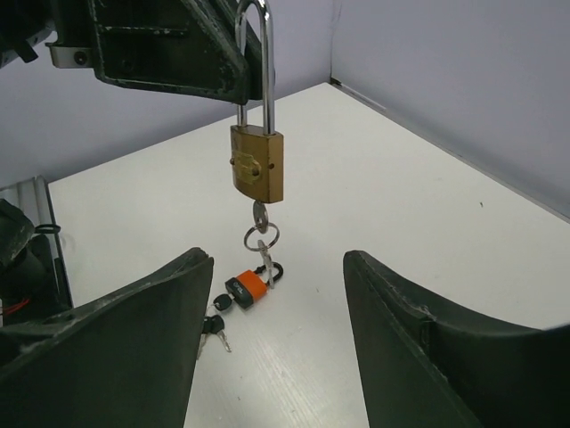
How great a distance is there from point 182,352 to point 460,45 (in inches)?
27.70

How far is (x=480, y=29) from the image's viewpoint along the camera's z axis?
57.6cm

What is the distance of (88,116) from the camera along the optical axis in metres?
0.699

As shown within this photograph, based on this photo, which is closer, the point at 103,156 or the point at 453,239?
the point at 453,239

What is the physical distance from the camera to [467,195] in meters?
0.602

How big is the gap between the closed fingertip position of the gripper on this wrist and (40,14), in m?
0.236

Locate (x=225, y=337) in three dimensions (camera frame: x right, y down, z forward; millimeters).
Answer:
(-73, 162, 447)

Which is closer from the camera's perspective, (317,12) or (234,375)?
(234,375)

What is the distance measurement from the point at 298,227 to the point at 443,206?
24.8 centimetres

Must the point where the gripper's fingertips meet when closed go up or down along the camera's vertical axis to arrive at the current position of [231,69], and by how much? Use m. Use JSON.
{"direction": "up", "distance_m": 0.073}

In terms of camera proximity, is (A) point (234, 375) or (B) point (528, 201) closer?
(A) point (234, 375)

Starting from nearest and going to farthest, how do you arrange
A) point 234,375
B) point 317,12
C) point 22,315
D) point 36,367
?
point 36,367
point 234,375
point 22,315
point 317,12

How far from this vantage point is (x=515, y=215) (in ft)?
1.849

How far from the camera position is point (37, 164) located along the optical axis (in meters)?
0.703

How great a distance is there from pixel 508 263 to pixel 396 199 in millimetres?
192

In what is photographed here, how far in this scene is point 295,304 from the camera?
1.561ft

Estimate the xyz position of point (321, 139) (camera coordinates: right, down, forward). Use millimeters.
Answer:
(82, -153, 750)

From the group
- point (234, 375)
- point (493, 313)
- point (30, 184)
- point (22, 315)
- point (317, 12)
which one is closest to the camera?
point (234, 375)

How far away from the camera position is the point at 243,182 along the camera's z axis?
142 millimetres

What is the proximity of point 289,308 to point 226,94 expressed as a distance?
1.243 feet

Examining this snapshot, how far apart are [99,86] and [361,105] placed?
57.2 cm

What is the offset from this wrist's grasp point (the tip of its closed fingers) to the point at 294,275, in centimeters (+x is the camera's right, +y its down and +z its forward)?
(1.9, 7.5, 35.8)

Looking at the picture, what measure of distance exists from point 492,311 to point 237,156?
1.480ft

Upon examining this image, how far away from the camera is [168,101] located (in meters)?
0.770

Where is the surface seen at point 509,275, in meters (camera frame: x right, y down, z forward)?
(0.319, 0.089, 0.486)

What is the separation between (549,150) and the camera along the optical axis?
1.854 feet

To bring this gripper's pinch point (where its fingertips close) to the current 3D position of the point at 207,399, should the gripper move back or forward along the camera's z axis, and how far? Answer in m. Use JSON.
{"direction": "forward", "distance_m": 0.247}
